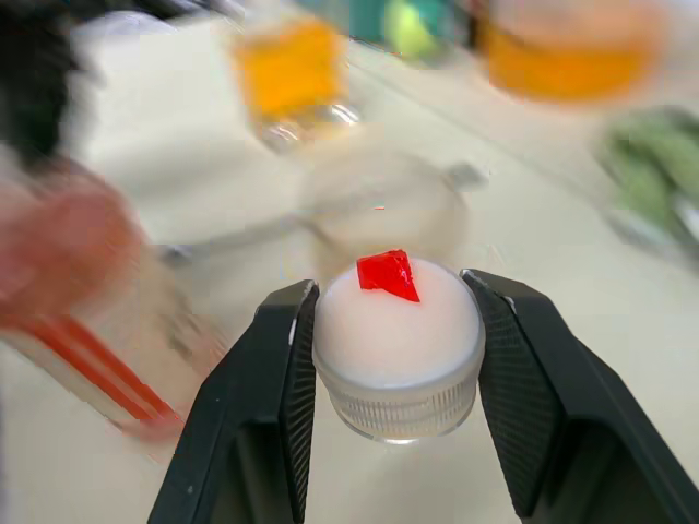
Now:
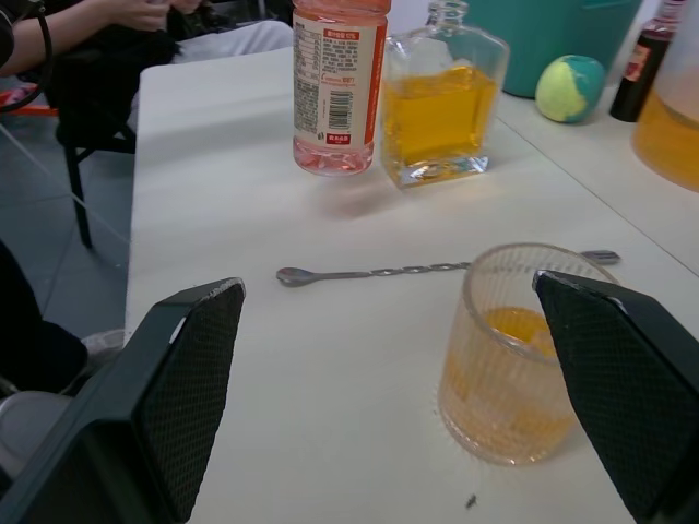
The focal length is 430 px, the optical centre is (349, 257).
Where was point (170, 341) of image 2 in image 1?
on the gripper
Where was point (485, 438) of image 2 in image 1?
hidden
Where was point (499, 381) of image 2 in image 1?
hidden
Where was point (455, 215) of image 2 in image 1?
[325, 163]
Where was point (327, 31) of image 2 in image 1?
out of view
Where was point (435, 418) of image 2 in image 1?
hidden
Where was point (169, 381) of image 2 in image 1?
on the gripper
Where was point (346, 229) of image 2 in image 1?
[219, 196]
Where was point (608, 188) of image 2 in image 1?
[464, 114]
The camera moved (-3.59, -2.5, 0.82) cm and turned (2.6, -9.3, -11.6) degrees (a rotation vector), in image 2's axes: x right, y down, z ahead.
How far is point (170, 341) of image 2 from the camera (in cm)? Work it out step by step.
Same point in image 1: it moves with the camera, so can't triangulate
Depth by eye: about 6.6 cm
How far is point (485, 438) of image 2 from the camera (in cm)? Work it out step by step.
Same point in image 1: hidden, so can't triangulate
Depth by eye: about 20.6 cm
